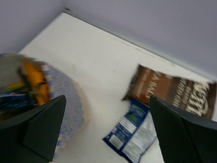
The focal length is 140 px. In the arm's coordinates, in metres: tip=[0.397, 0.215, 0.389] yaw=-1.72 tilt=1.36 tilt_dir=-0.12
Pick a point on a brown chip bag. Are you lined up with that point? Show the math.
Brown chip bag: pixel (170, 90)
Going straight down, the gripper lands at: (121, 134)
Gap right in the picture ≈ 0.160 m
Gap up in the picture ≈ 0.120 m
Picture right, in the arm's axes = (cos(yaw), sin(yaw)) = (cos(-1.72), sin(-1.72)) = (-0.149, -0.989)
Picture up, in the arm's axes = (-sin(yaw), cos(yaw)) = (0.989, -0.149)
Move = gap right × picture right + gap up × picture up = 0.160 × (-0.149, -0.989) + 0.120 × (0.989, -0.149) = (0.095, -0.176) m
New position = tip + move = (0.397, 0.215) + (0.095, -0.176) = (0.492, 0.039) m
Length of the move = √(0.095² + (-0.176)²) = 0.200 m
Lined up (within 0.02 m)? 0.200 ≥ 0.02, so no
